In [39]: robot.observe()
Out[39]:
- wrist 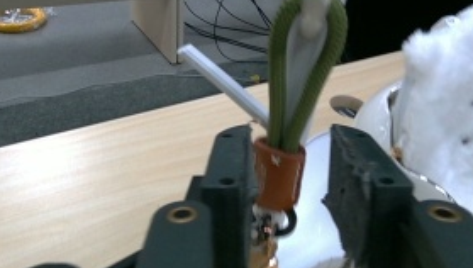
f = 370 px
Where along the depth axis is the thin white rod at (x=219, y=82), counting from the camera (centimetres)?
Close to 16.8 cm.
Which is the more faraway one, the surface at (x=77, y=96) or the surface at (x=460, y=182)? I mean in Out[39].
It's the surface at (x=77, y=96).
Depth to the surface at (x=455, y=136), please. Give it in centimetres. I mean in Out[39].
I'd say 23.3 cm.
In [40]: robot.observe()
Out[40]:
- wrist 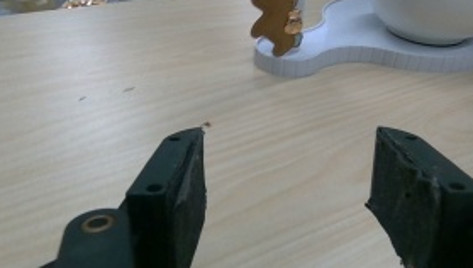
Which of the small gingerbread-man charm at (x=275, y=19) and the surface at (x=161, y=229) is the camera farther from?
I'd go with the small gingerbread-man charm at (x=275, y=19).
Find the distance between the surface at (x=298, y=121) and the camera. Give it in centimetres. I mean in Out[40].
Maybe 25.0 cm.
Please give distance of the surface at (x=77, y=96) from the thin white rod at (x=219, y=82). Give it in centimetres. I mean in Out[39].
roughly 148.4 cm
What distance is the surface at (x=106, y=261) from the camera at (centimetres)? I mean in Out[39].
26.0 cm from the camera.
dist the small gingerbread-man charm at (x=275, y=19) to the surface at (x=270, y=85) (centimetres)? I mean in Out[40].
The distance is about 5.0 cm.
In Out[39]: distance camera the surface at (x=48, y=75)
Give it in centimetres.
I'd say 159.0 cm.
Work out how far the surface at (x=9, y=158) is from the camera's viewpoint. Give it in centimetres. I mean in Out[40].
It's 21.7 cm away.
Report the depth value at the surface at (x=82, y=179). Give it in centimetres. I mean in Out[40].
That's 20.5 cm.
